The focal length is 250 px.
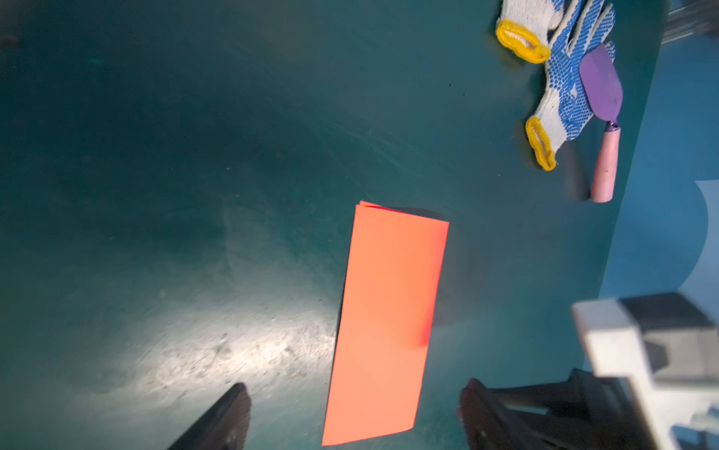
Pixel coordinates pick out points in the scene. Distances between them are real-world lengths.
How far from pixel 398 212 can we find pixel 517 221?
0.19m

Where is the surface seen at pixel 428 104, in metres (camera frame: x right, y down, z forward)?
(0.061, -0.106, 0.214)

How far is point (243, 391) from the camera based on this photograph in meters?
0.09

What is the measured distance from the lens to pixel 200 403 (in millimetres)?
164

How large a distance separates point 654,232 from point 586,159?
22.2cm

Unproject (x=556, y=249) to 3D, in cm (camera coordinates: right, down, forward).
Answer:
(30.3, 1.6, 37.9)

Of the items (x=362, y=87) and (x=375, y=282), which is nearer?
(x=362, y=87)

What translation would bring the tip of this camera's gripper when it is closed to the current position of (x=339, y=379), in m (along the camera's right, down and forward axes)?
(-0.014, 0.062, 0.122)

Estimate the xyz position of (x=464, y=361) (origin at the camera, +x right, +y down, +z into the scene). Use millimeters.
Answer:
(133, 141, 307)

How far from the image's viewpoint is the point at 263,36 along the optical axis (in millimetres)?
147

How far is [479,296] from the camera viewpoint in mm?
299

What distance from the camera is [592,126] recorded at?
0.37 metres

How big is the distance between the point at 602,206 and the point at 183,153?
1.975 ft

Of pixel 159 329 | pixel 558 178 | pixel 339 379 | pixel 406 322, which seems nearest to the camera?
pixel 159 329

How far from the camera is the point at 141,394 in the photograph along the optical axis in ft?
0.48

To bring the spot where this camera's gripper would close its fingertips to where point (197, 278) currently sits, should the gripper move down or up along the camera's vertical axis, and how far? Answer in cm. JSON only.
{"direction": "up", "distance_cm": 2.8}

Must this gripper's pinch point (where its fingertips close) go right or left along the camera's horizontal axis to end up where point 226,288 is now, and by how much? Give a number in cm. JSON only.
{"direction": "left", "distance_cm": 8.2}

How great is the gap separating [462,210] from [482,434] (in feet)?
0.69

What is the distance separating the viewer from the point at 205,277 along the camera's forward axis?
6.02 inches

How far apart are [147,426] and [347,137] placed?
8.41 inches

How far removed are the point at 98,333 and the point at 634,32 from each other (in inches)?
26.96

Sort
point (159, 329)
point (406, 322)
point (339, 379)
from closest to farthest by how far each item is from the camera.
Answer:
point (159, 329)
point (339, 379)
point (406, 322)

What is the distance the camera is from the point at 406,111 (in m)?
0.20

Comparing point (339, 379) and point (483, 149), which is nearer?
point (339, 379)

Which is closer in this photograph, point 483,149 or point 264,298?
point 264,298

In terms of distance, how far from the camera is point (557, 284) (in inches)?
15.80

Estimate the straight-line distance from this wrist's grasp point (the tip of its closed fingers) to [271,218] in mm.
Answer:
111
